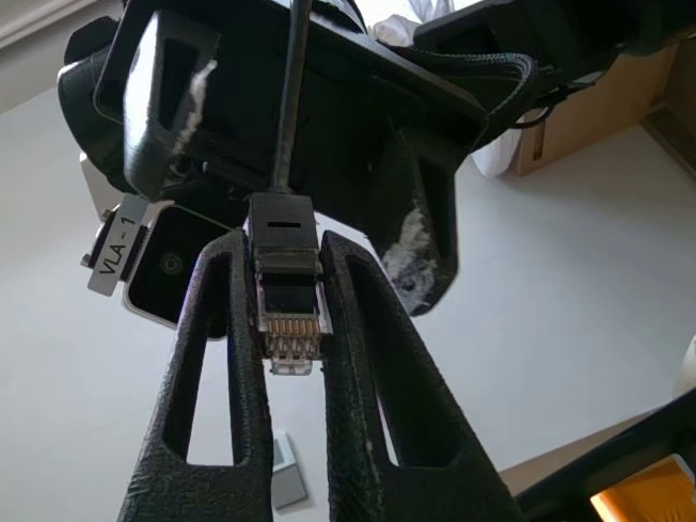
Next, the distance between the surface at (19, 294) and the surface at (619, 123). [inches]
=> 73.1 in
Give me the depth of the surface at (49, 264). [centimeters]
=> 217.1 cm
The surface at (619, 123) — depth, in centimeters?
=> 197.1 cm
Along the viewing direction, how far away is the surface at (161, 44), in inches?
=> 7.4 in
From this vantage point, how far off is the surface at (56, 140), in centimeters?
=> 244.2 cm
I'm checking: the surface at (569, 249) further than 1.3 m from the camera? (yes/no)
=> yes
